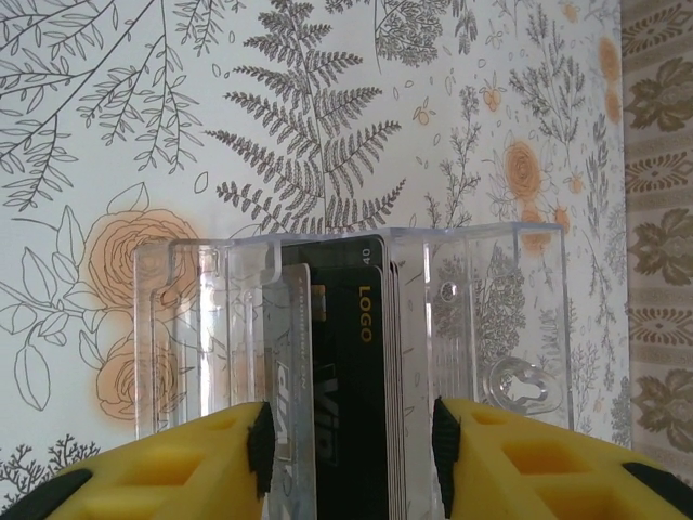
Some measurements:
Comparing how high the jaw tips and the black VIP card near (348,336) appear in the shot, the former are lower.
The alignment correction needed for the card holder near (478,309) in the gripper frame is 3.0 inches right and 2.4 inches down.
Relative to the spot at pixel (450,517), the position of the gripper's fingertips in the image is higher.
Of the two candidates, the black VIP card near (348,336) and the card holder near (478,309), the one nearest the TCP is the black VIP card.
